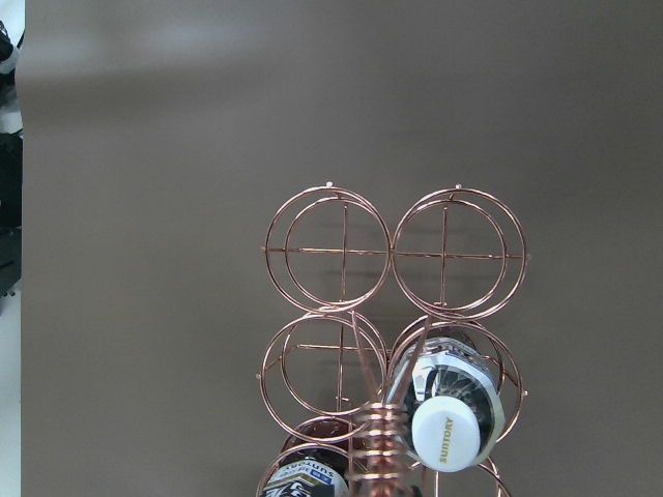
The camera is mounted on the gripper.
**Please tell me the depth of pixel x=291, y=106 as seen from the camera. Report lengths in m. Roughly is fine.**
0.49m.

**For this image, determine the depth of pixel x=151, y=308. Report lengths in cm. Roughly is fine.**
50cm.

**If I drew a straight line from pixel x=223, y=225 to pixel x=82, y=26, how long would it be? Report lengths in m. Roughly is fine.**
0.28m.

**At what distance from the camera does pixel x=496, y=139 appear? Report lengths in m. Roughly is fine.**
0.46m.

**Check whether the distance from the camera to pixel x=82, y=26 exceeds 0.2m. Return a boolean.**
True

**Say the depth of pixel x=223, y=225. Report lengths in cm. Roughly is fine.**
50cm.

